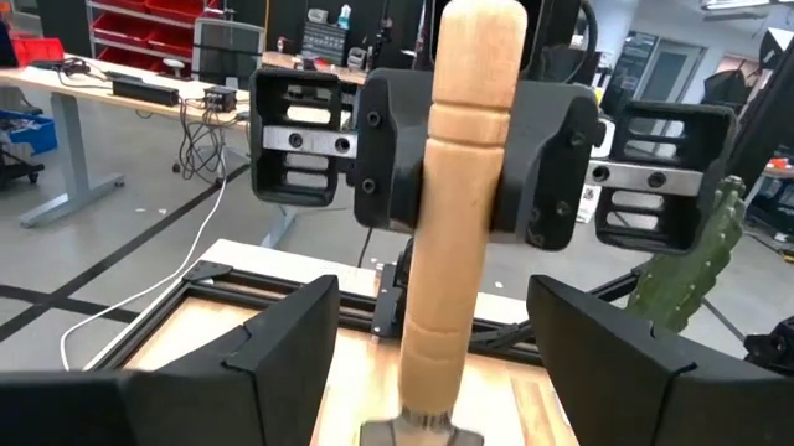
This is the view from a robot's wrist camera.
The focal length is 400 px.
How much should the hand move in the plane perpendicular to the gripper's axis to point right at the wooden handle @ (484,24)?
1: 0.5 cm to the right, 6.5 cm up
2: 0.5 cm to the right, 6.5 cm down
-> 1: 0.5 cm to the right, 6.5 cm up
